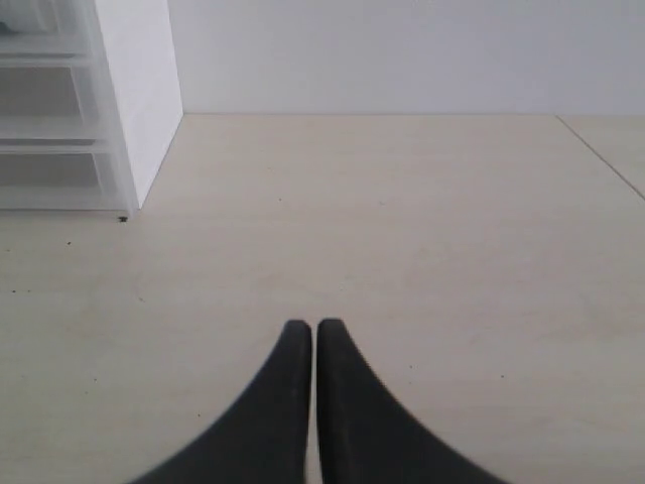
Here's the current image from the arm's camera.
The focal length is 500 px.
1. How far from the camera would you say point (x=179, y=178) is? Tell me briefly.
The distance between the lens and point (x=179, y=178) is 528 mm.
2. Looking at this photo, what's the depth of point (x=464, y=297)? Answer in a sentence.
As far as I can tell, point (x=464, y=297) is 387 mm from the camera.
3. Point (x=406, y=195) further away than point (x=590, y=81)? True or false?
False
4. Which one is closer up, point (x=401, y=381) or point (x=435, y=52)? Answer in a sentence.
Of the two, point (x=401, y=381) and point (x=435, y=52), the one nearest the camera is point (x=401, y=381).
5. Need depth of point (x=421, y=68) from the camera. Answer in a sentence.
As far as I can tell, point (x=421, y=68) is 636 mm from the camera.
